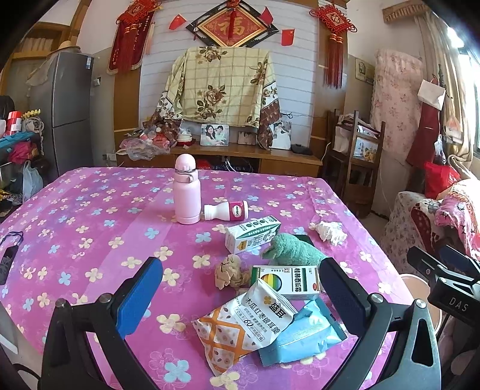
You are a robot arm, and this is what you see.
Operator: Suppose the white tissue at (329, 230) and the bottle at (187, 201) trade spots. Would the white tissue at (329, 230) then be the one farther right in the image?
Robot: no
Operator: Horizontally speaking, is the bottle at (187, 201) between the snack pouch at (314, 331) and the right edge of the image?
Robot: no
